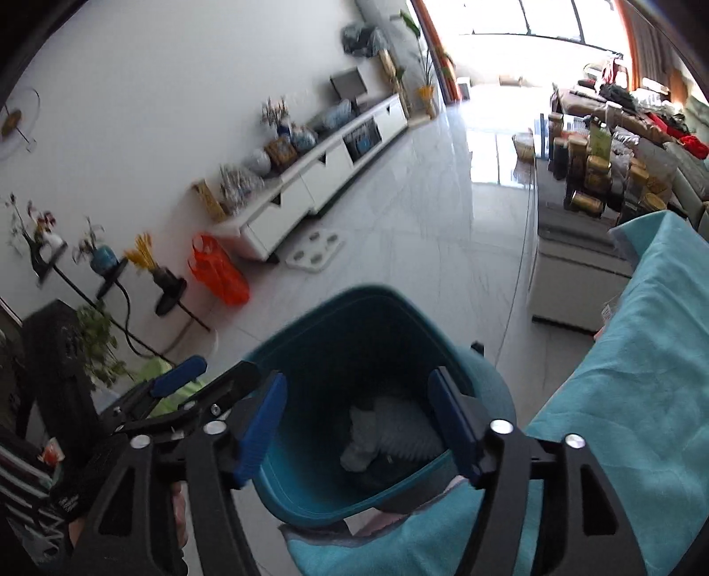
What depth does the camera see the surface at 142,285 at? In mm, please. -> 1143 mm.
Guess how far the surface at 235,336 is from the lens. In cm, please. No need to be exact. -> 129 cm.
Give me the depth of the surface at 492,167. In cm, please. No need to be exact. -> 149 cm.
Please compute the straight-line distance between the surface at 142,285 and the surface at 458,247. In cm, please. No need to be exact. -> 164 cm.
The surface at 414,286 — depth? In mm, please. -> 1115 mm.
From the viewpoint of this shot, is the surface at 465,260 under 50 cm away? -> No.
